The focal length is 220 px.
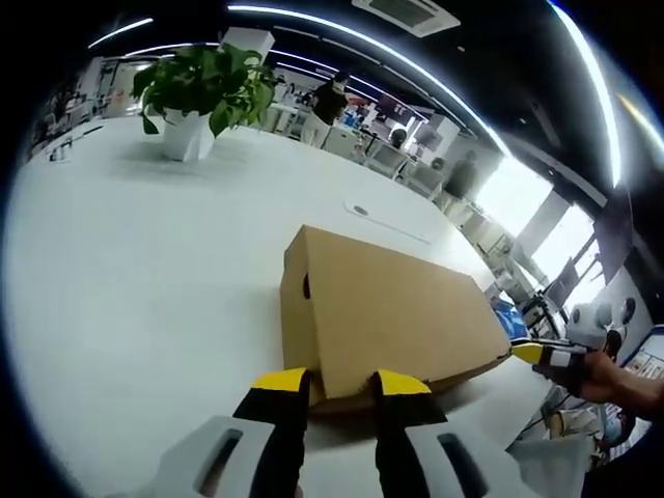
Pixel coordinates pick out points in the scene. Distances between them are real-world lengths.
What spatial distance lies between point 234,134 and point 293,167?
1.094 feet

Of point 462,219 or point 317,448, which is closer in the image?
point 317,448

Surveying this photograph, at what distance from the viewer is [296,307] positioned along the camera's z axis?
16.5 cm

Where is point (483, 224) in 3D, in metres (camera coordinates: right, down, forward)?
(2.873, -0.889, 3.678)

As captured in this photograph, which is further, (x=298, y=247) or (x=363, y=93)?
(x=363, y=93)

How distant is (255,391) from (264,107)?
0.55m

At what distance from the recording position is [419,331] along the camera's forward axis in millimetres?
157

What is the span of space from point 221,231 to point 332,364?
0.26 meters

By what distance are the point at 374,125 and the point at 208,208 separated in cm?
325.2

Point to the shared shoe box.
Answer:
(388, 316)

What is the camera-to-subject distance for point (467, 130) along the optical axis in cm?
396.9

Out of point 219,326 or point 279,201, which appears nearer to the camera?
point 219,326

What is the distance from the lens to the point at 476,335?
19.1 centimetres

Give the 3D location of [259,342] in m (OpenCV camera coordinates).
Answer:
(-0.081, 0.073, 0.196)

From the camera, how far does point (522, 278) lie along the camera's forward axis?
1.60m

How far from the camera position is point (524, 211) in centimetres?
318.1

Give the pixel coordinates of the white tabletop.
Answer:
(134, 270)

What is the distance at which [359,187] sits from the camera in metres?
0.70

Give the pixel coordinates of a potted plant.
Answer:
[197,99]

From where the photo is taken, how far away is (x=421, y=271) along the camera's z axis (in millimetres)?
215
